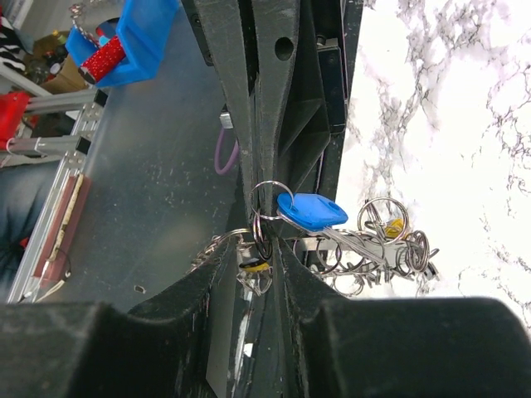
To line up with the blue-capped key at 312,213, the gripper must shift right.
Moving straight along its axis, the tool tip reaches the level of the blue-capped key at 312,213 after 6 millimeters.
